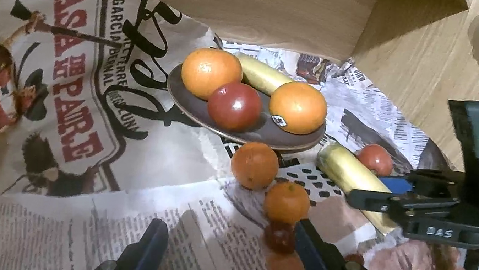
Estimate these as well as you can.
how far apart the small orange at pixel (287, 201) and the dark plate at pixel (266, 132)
0.097 meters

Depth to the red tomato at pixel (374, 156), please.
0.205 meters

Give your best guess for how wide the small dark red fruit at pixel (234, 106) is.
0.047 meters

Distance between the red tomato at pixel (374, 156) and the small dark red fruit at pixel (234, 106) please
0.163 meters

